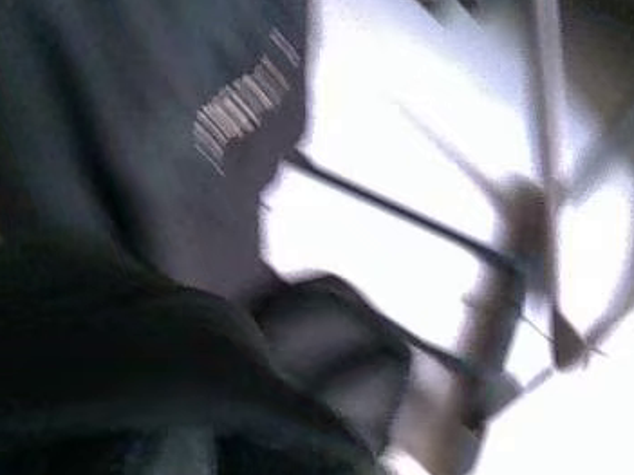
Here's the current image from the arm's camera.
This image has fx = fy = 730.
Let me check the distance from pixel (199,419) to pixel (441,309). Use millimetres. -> about 807 millimetres
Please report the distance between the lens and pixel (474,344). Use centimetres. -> about 84.6 centimetres
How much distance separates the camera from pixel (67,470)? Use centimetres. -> about 6.7 centimetres
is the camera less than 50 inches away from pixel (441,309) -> yes
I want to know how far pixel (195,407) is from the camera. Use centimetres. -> about 7.2 centimetres
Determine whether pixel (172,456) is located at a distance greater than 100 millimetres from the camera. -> no
